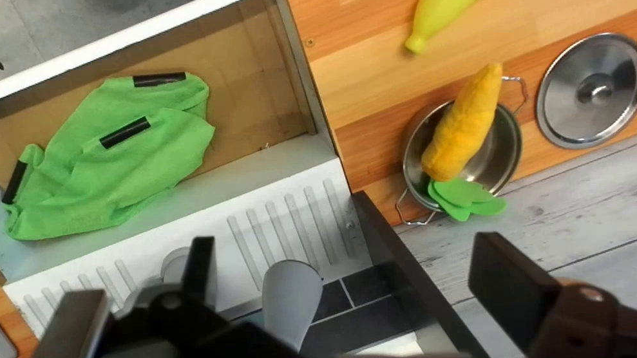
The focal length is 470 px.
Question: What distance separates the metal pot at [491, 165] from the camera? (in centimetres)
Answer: 38.7 cm.

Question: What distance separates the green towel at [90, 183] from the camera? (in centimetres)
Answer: 47.0 cm.

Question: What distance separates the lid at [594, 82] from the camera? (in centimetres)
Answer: 37.9 cm.

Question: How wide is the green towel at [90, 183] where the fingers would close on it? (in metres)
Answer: 0.112 m.

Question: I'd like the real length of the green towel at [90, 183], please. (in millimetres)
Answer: 249 mm.

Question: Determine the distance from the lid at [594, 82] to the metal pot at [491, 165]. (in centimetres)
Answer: 10.3 cm.

